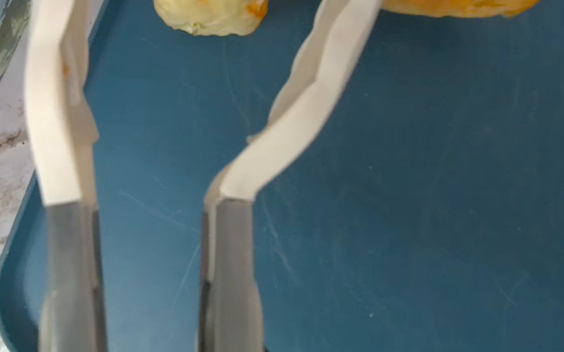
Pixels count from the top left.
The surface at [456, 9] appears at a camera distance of 0.186 m.
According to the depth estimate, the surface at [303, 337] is 0.203 m from the camera.
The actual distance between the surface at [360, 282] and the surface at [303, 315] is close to 0.028 m.
